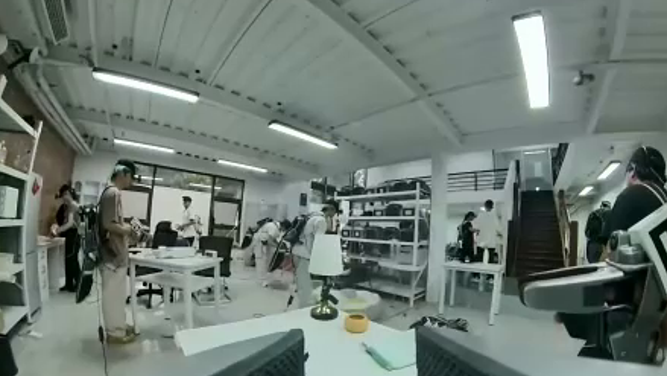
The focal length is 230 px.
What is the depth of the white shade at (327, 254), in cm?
97.0
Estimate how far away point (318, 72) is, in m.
2.22
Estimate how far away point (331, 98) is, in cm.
273.4
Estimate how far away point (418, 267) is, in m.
3.35
